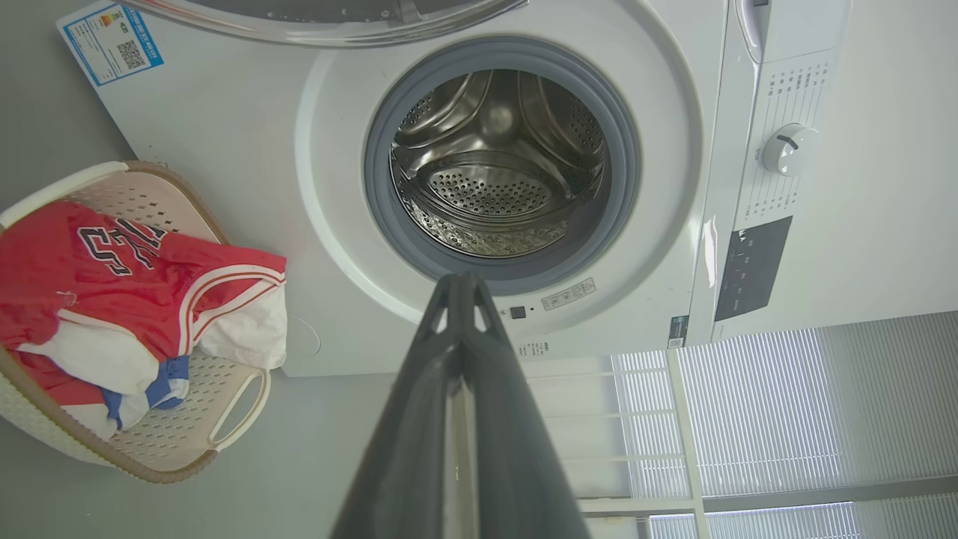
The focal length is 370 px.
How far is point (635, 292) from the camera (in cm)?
51.7
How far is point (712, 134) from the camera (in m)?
0.393
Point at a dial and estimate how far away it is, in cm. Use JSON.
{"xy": [786, 148], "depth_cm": 39.7}
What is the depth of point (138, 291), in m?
0.406
